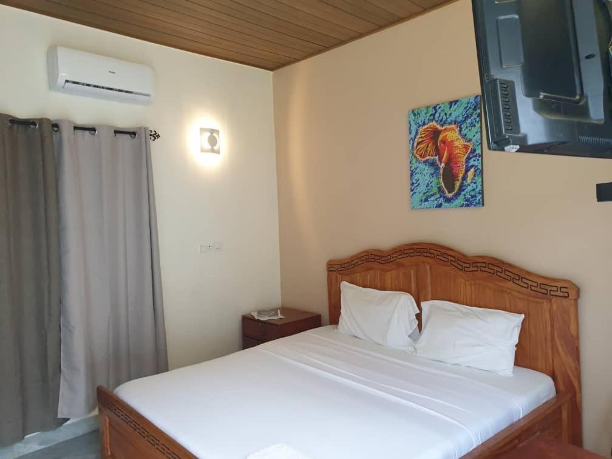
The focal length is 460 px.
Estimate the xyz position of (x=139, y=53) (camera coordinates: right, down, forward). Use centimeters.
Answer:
(-118, -125, 325)

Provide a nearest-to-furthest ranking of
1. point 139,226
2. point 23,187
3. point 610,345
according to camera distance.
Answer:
1. point 610,345
2. point 23,187
3. point 139,226

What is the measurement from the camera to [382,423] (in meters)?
1.82

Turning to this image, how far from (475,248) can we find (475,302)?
320mm

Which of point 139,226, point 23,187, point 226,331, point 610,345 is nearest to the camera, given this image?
point 610,345

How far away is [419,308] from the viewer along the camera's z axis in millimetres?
2902

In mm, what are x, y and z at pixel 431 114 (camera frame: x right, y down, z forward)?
(787, -722, 2867)

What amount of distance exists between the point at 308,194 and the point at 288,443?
7.78 feet

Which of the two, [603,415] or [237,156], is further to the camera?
[237,156]

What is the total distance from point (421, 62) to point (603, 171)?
128 cm

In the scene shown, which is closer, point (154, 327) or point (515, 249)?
point (515, 249)

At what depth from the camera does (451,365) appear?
247 cm

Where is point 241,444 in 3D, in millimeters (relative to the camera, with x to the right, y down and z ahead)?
(-239, 802, 1702)

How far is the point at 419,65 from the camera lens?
2.94 m

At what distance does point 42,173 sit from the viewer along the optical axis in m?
2.73

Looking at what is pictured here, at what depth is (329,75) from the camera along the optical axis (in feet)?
11.6

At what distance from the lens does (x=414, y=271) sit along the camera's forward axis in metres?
2.95

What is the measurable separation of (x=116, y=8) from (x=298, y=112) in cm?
157

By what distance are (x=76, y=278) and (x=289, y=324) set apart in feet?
4.92

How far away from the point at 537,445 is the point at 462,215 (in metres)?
1.38

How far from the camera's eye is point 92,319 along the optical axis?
2.95 metres

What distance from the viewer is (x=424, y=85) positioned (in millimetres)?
2922
